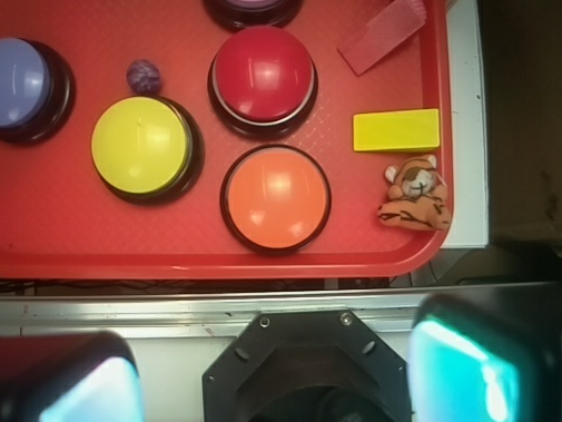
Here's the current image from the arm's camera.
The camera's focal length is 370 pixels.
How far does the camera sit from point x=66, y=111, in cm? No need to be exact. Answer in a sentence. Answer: Point x=66, y=111 sits 29 cm from the camera.
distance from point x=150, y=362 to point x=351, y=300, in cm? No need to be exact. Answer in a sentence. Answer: The vector from point x=150, y=362 to point x=351, y=300 has a length of 17 cm.
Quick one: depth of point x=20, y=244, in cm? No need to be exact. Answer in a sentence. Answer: The estimated depth of point x=20, y=244 from the camera is 29 cm.
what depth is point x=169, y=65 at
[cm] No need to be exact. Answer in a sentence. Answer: From the look of it, point x=169, y=65 is 30 cm from the camera.
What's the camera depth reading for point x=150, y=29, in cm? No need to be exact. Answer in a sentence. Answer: The range from the camera to point x=150, y=29 is 30 cm.
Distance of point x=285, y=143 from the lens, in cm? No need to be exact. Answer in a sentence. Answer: From the look of it, point x=285, y=143 is 30 cm from the camera.
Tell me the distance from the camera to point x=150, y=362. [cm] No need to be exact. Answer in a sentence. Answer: The range from the camera to point x=150, y=362 is 28 cm.
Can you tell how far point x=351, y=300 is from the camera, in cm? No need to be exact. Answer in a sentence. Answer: Point x=351, y=300 has a depth from the camera of 29 cm.
